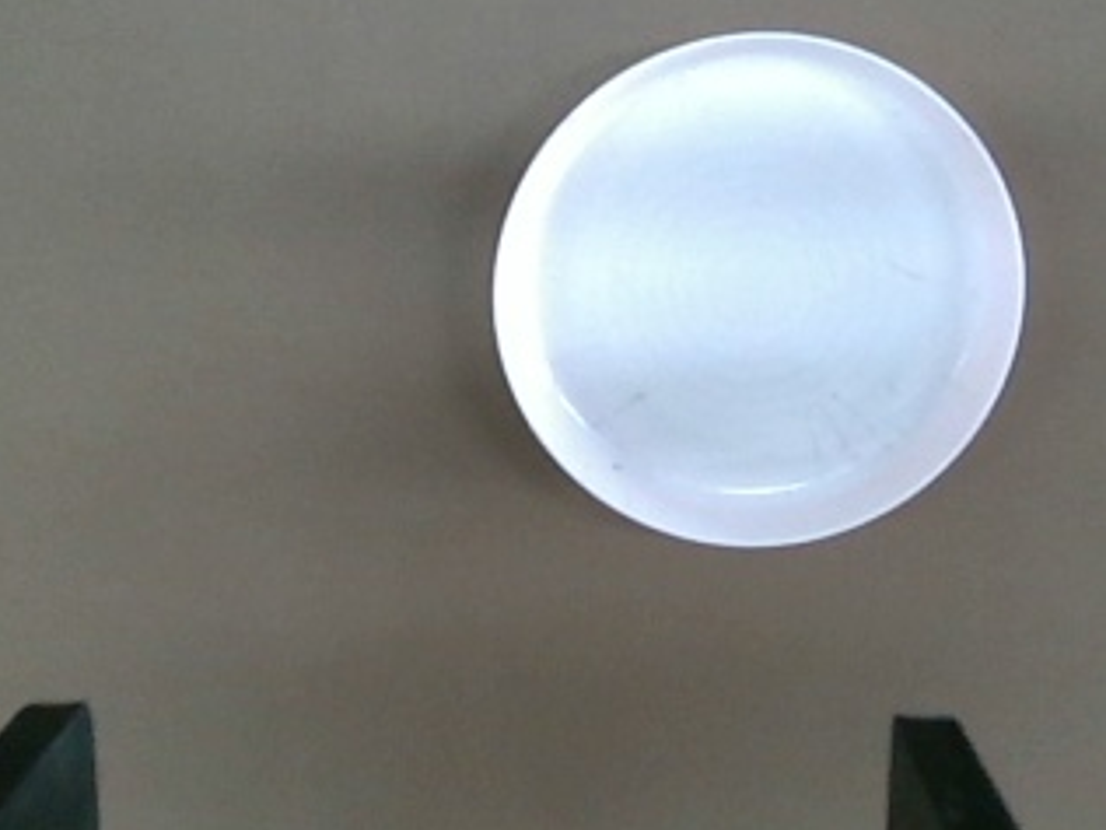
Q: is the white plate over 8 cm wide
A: yes
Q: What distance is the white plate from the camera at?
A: The white plate lies at roughly 48.5 cm from the camera.
